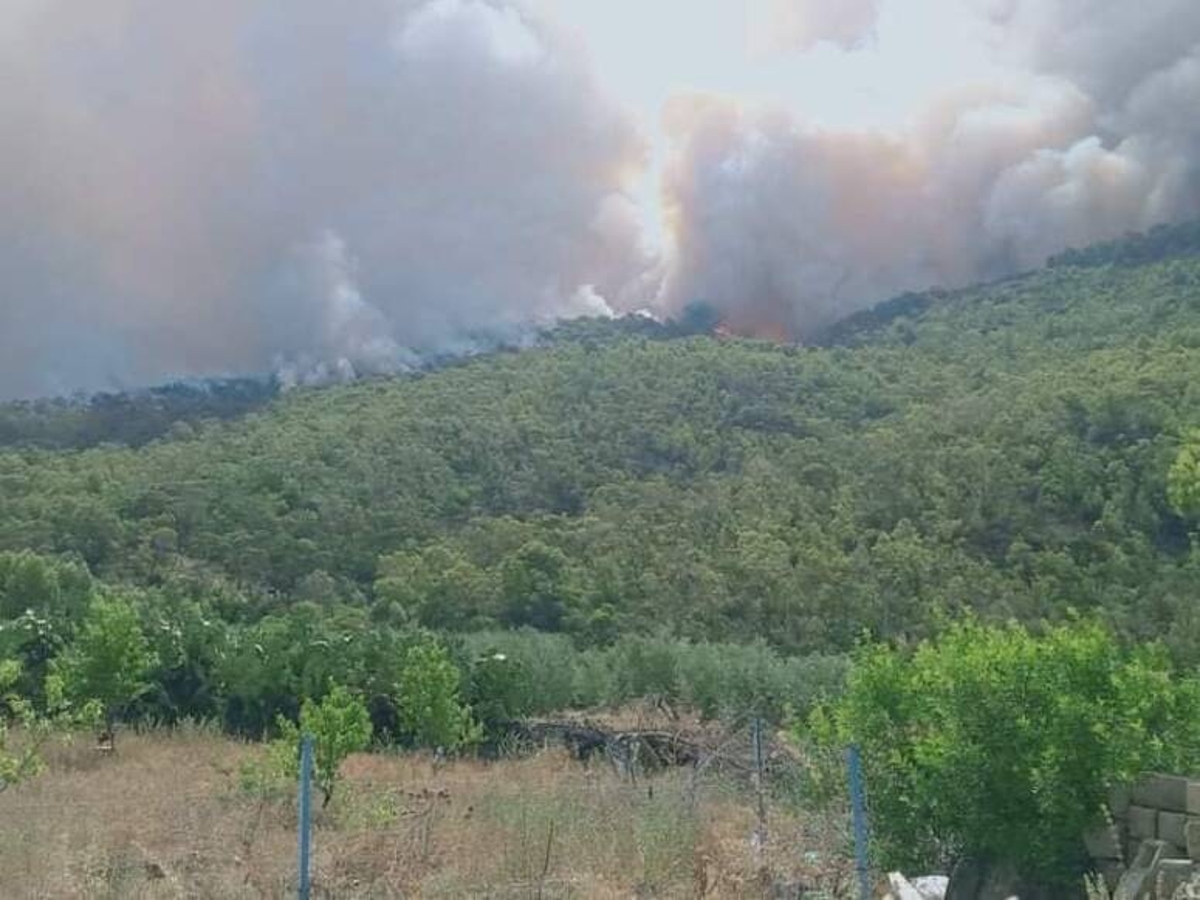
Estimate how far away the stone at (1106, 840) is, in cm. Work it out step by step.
Opposite edges: (1085, 842), (1121, 842)
Real size ≈ 24.0 cm
Apparent size = 1121 - 1085 = 36 px
Focal length ≈ 1210 px
Depth = focal length × real size / apparent size = 1210 × 24.0 / 36 = 806.7 cm
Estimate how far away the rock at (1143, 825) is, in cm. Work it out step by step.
Opposite edges: (1141, 806), (1141, 841)
Real size ≈ 23.1 cm
Apparent size = 841 - 806 = 35 px
Depth = focal length × real size / apparent size = 1210 × 23.1 / 35 = 798.6 cm
